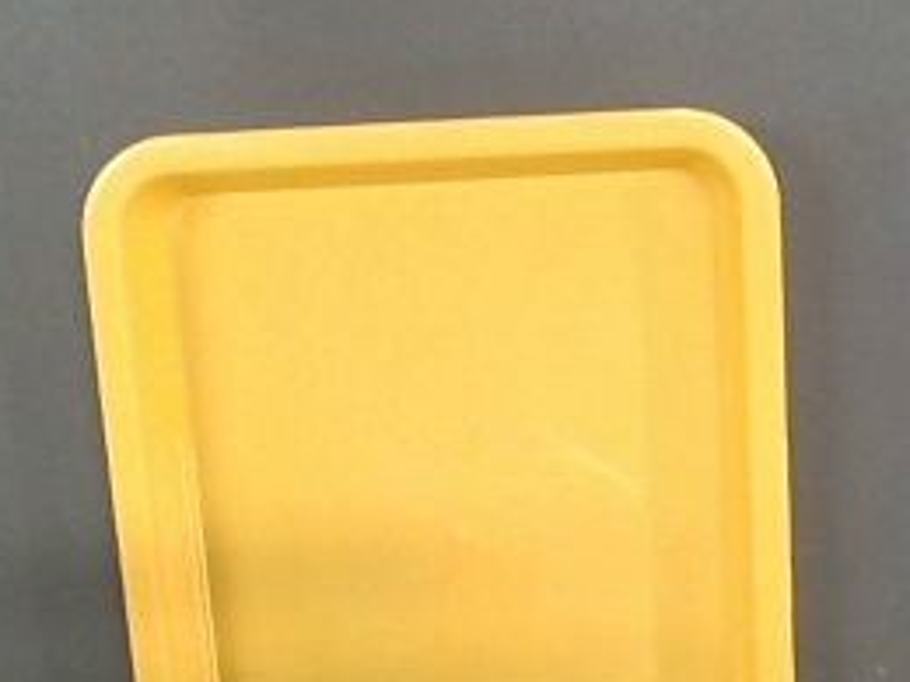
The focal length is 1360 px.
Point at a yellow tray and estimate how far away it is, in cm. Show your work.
Location: (442, 519)
Opposite edges: (119, 543), (791, 513)
Size in the image = √((791 - 119)² + (543 - 513)²) = 673 px
Real size ≈ 26.5 cm
Distance = focal length · real size / size in the image = 1360 · 26.5 / 673 = 53.6 cm
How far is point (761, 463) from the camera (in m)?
0.524
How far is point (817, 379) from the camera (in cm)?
54.7
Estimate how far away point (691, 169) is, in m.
0.527
